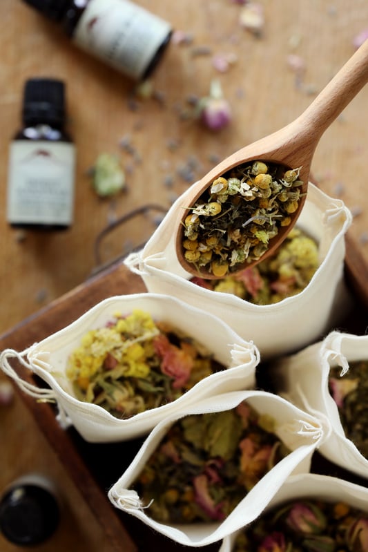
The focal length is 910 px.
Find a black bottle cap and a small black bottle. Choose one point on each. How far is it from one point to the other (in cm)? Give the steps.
Black bottle cap: at (43, 102), depth: about 41.3 cm
Small black bottle: at (41, 161), depth: about 41.1 cm
Difference in the image plane: about 2.7 cm
Depth difference = 41.3 - 41.1 = 0.2 cm
Distance = sqrt(difference in the image plane^2 + depth difference^2) = sqrt(2.7^2 + 0.2^2) = 2.7 cm
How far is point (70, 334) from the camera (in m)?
0.321
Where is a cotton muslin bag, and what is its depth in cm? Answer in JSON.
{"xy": [245, 314], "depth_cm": 32.1}
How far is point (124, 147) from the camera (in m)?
0.439
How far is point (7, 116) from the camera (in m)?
0.439
